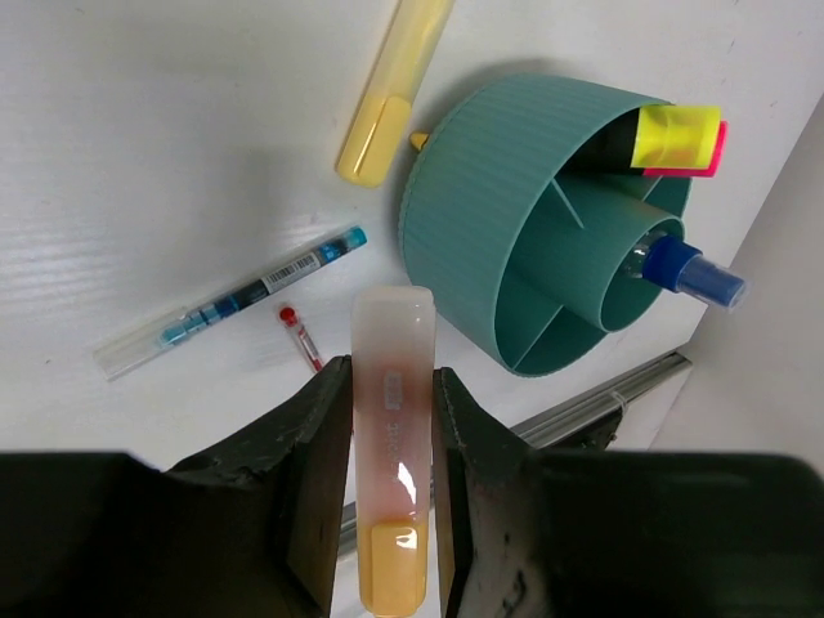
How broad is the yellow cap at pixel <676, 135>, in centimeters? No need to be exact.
roughly 3 cm

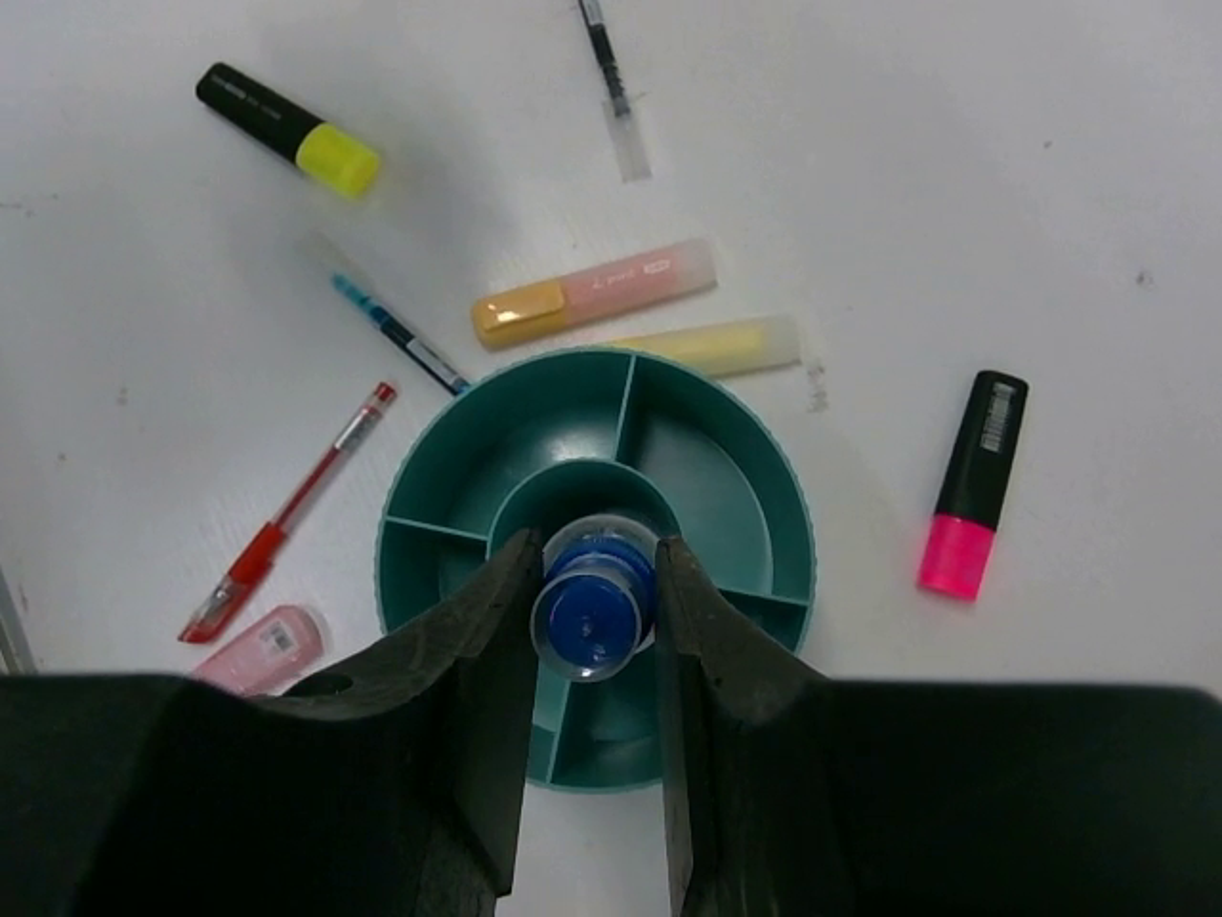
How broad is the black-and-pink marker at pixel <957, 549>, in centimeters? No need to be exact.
roughly 3 cm

